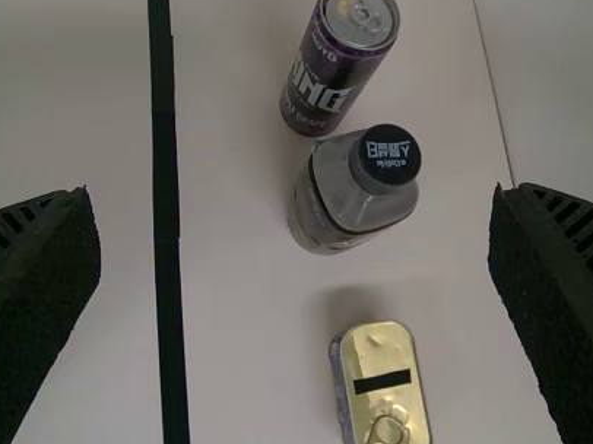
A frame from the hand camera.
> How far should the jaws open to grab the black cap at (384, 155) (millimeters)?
42 millimeters
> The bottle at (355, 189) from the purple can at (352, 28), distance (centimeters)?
The distance is about 10 centimeters.
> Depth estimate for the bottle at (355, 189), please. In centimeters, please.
34 centimeters or so.
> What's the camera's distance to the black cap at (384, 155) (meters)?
The camera is 0.33 meters from the black cap at (384, 155).
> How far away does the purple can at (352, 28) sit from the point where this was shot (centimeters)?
About 37 centimeters.
